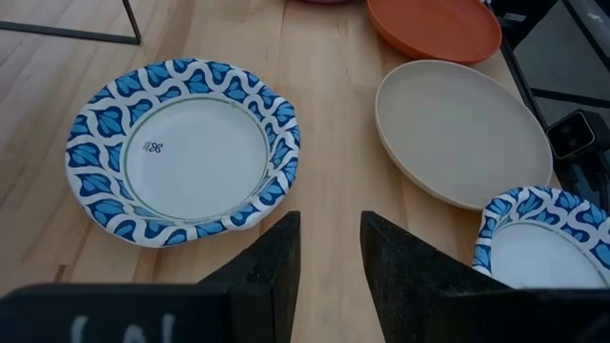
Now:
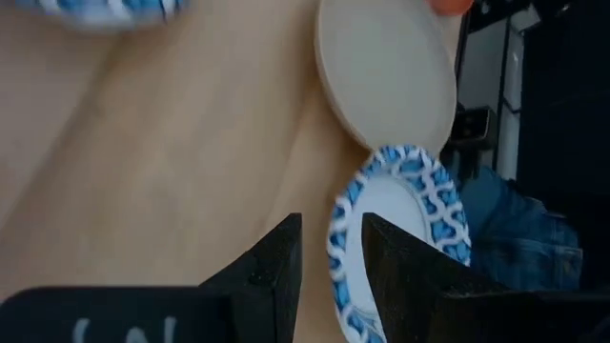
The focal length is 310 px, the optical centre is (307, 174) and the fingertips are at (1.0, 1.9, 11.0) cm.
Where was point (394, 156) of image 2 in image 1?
[504, 206]
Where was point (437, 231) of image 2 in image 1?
[603, 254]
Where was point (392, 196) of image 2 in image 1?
[526, 241]
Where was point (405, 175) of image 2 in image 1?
[528, 216]
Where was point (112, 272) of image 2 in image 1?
out of view
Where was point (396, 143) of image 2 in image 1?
[499, 194]
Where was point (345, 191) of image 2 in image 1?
[475, 260]
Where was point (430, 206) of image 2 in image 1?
[577, 233]
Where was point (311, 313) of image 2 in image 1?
out of view
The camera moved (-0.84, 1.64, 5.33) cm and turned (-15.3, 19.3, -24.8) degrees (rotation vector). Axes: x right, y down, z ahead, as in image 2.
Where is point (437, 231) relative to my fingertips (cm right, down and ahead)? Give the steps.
Match in image 1: (603, 254)
Lens distortion: small
With the camera's turn undone = (603, 254) rotated by (15.3, -19.3, 24.8) degrees = (411, 233)
Shift in x = 411 - 437 = -26 px
Pixels from centre = 411 - 307 = 104 px
Depth = (focal length · move right - pixels from centre · move ahead) / shift = (310 · (-0.84) - 104 · 5.33) / (-26) = (-260.4 - 554.32) / (-26) = -814.72 / (-26) = 31.3 cm
Right of the camera ≈ 13.3 cm
Down from the camera ≈ 5.7 cm
From the fingertips = (right, down, depth) - fingertips = (13.3, 5.7, 31.3) - (1.0, 1.9, 11.0) = (12.3, 3.8, 20.3) cm
Would closing now pinch that exact spot? no
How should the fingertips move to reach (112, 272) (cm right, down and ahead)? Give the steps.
Match in image 1: out of view, so can't triangulate
Depth by eye ≈ 17.4 cm
Right of the camera ≈ -11.1 cm
Down from the camera ≈ 5.5 cm
From the fingertips = (right, down, depth) - fingertips = (-11.1, 5.5, 17.4) - (1.0, 1.9, 11.0) = (-12.1, 3.6, 6.4) cm
Would closing now pinch that exact spot? no
